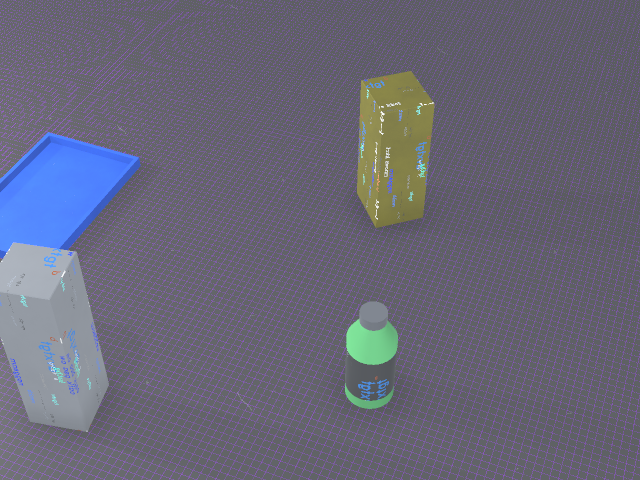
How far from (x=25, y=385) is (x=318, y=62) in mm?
788

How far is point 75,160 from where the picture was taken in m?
1.385

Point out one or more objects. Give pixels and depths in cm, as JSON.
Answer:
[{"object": "bottle", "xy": [371, 357], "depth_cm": 100.8}]

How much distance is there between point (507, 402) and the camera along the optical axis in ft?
3.535

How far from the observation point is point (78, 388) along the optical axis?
100.2 cm

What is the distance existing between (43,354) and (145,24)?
857 mm

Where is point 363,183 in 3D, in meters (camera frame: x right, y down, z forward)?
(0.059, -0.077, 1.296)

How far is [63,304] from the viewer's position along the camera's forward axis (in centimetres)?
93.2

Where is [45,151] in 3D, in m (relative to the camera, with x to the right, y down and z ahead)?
(-0.404, -0.130, 1.400)

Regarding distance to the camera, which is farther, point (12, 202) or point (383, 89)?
point (12, 202)

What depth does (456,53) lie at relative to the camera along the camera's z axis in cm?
159.8

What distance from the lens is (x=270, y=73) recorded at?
5.099 feet

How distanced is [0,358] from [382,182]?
517 mm

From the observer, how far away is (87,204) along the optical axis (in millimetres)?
1316

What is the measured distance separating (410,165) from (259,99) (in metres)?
0.368

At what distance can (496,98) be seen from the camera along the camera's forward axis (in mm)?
1505

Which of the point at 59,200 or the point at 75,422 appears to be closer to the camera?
the point at 75,422

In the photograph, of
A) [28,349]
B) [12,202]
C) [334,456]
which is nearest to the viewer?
[28,349]
